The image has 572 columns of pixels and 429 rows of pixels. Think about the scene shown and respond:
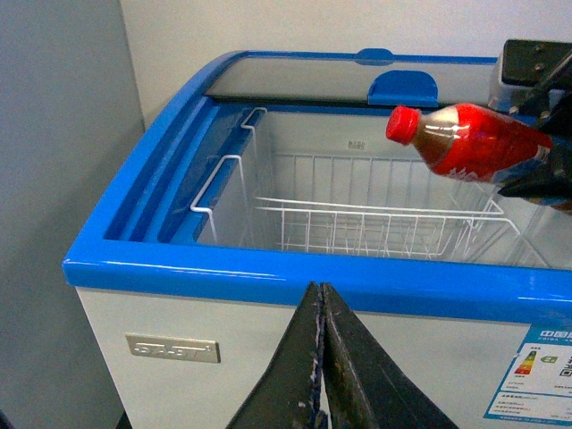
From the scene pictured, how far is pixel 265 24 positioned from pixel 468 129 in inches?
21.21

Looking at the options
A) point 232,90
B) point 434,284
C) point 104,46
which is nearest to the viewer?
point 434,284

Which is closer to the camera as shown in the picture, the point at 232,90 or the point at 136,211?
the point at 136,211

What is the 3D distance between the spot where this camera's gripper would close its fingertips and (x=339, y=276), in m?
0.12

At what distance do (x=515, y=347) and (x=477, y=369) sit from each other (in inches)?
1.20

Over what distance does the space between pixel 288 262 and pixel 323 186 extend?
0.54m

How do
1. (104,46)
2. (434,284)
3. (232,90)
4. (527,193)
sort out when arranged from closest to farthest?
(434,284) → (527,193) → (232,90) → (104,46)

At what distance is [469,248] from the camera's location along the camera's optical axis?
1.979 feet

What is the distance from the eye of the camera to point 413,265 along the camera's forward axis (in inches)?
8.83

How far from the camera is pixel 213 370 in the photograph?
273 millimetres

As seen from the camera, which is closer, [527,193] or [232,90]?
[527,193]

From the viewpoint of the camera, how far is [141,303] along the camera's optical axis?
0.24m

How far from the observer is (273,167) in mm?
736

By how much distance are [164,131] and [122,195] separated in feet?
0.30

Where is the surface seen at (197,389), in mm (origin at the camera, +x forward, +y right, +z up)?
(288, -72, -138)

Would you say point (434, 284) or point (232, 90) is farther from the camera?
point (232, 90)

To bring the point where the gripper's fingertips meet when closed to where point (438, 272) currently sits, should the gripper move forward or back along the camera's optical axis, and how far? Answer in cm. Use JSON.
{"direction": "forward", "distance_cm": 11.8}

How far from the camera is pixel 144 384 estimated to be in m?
0.29

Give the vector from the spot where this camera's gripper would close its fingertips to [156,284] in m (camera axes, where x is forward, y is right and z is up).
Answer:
(0.128, -0.092, -0.021)

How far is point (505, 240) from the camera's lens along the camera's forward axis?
0.52 m

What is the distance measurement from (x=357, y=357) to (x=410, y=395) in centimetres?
1.2

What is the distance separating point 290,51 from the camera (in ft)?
2.23

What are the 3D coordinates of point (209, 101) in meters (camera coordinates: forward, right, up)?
(0.427, -0.091, 0.142)

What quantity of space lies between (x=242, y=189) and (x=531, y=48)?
33.3 cm

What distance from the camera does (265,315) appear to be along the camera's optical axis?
23.8 centimetres

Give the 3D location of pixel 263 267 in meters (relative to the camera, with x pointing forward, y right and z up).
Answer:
(0.224, -0.014, -0.030)

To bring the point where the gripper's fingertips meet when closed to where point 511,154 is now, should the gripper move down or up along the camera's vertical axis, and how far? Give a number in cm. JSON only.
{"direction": "up", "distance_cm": 7.1}
